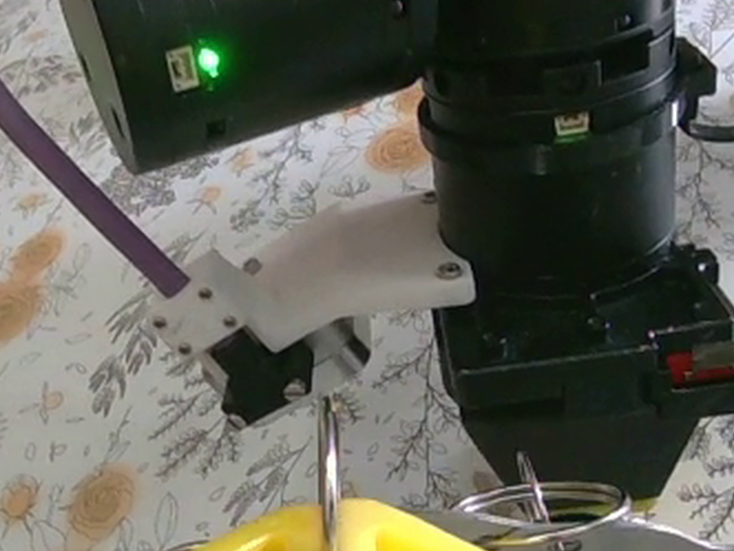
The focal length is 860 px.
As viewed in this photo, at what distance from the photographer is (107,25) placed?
0.13 metres

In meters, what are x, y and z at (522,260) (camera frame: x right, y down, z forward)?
(0.035, -0.004, 0.197)

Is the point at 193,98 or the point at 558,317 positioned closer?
the point at 193,98

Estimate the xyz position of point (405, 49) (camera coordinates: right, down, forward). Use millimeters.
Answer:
(7, -41, 156)

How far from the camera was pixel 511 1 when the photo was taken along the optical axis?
16.6 cm

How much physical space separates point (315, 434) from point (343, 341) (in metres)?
0.12

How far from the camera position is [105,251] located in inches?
17.38

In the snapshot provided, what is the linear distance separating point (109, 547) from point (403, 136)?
242mm

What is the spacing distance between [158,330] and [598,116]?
0.359 feet

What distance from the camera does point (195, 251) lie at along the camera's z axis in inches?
16.63

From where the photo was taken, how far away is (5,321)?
1.383 feet

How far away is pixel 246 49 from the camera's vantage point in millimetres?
141

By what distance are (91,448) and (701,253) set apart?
9.96 inches

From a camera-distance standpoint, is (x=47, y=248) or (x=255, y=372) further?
(x=47, y=248)

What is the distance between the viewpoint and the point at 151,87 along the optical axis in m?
0.14

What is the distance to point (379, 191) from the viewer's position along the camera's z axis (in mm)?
419

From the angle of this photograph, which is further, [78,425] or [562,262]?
[78,425]

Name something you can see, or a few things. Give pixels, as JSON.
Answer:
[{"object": "keyring", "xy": [328, 450]}]
